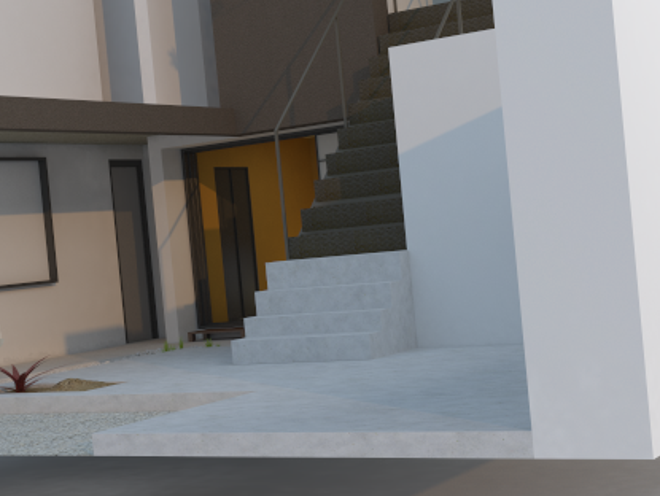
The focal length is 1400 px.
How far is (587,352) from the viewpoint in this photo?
19.0 ft

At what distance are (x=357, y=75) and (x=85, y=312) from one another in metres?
3.89

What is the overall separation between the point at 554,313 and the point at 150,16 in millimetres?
9596

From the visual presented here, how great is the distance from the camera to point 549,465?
947 cm

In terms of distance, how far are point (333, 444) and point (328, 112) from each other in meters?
7.24

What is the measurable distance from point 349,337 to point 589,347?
434cm

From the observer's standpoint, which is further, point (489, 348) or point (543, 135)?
point (489, 348)

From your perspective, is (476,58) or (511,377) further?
(476,58)

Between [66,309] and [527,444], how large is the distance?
9086 mm

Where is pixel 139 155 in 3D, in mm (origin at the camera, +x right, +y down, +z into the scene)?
(-2136, -1046, 15640)

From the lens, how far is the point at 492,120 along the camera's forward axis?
10.2 m

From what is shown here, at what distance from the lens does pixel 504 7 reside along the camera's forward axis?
5.88 metres

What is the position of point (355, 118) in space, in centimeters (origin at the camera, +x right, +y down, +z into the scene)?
(21, -113, 1234)

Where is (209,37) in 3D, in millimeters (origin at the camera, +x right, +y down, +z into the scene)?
(-1472, -2564, 17090)

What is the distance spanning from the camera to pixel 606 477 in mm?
8863

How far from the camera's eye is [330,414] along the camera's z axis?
7033mm

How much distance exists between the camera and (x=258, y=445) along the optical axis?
656cm

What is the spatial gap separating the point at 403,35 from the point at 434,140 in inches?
106

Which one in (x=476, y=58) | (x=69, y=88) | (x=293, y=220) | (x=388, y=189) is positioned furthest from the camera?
(x=293, y=220)

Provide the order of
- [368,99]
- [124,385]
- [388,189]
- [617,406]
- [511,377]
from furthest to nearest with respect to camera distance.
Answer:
1. [368,99]
2. [388,189]
3. [124,385]
4. [511,377]
5. [617,406]

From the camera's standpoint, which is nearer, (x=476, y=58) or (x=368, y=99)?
(x=476, y=58)

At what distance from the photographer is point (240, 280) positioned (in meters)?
15.8

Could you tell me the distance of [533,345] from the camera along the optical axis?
5.89 meters
